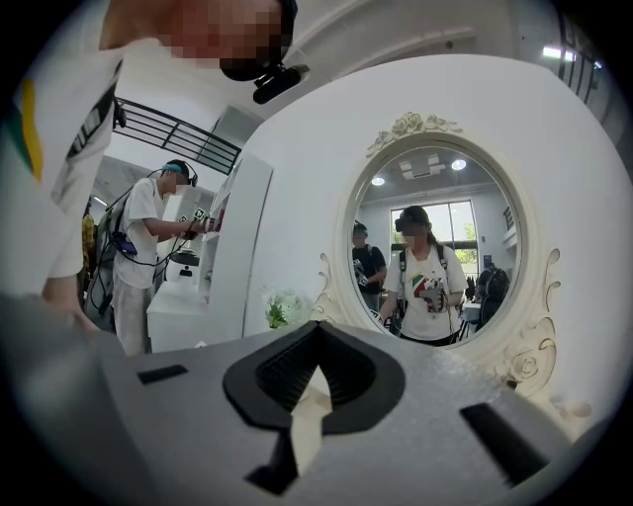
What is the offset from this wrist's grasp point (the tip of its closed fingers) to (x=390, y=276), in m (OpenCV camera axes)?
(0.201, 0.018, 0.268)

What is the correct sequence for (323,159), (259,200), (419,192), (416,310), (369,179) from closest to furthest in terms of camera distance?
(416,310) → (419,192) → (369,179) → (323,159) → (259,200)

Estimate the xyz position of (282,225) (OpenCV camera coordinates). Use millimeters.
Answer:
(-187, -127, 774)

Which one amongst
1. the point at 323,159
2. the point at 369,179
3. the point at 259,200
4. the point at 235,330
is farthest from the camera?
the point at 259,200

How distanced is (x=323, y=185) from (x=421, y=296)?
1.777 ft

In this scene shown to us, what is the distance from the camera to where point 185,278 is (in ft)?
5.31

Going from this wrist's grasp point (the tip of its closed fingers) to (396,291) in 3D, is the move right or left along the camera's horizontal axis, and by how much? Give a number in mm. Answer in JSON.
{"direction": "right", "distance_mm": 209}

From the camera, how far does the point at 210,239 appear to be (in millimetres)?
1145

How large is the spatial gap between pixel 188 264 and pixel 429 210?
246.3cm

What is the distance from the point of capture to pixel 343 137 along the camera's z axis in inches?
23.38

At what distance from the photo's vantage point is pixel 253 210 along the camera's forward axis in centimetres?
99.6

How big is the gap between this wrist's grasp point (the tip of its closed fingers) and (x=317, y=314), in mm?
396

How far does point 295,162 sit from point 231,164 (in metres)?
3.14

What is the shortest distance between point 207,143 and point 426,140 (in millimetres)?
4314

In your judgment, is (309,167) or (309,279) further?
(309,167)

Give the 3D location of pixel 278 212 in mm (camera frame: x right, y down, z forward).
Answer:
(-229, -214, 840)

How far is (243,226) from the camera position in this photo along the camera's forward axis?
0.94 meters

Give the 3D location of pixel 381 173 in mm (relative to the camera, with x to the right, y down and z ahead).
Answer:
(209, -252, 441)

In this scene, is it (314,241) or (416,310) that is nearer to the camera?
(416,310)

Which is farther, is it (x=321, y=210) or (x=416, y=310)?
(x=321, y=210)

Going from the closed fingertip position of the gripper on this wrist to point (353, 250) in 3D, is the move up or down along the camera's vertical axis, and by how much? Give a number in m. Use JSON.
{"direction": "up", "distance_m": 0.050}

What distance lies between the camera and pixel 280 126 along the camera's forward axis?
1.39 metres

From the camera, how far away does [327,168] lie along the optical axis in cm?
61.8

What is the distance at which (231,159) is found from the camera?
117.42 inches

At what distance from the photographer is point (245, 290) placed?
91.8 cm

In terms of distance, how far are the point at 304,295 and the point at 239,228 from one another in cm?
68.2

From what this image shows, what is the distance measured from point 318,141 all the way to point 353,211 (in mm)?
559
